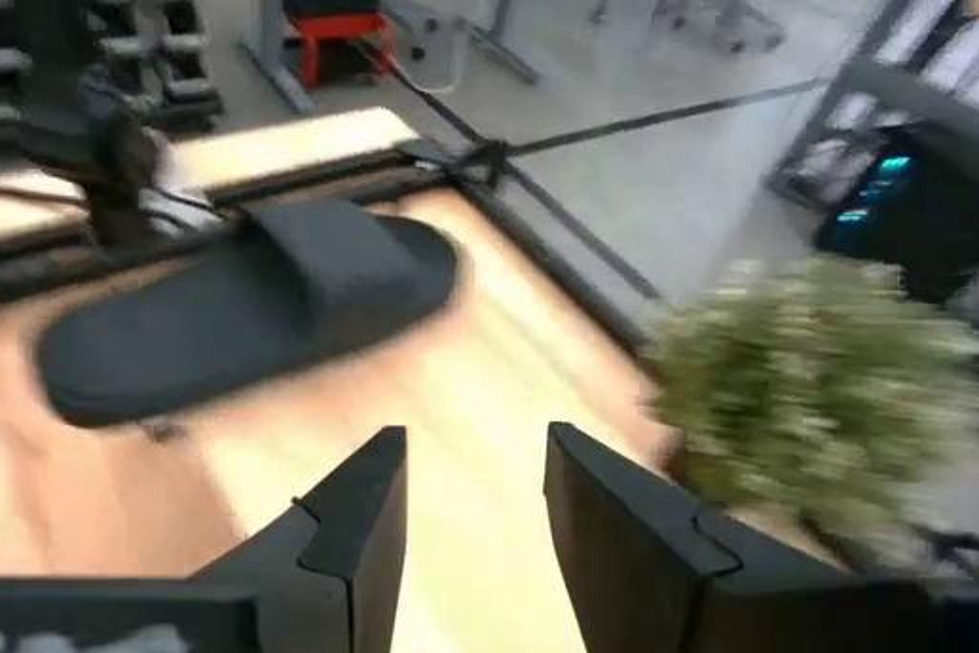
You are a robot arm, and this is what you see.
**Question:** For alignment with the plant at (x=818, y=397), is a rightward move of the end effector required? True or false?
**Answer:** True.

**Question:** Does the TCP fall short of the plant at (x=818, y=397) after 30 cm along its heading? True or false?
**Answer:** False.

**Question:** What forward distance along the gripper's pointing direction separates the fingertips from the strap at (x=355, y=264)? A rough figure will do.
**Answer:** About 22 cm along the axis.

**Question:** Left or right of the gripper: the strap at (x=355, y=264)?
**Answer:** Going by the photo, left.

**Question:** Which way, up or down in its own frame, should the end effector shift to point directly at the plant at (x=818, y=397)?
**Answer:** Shift down.

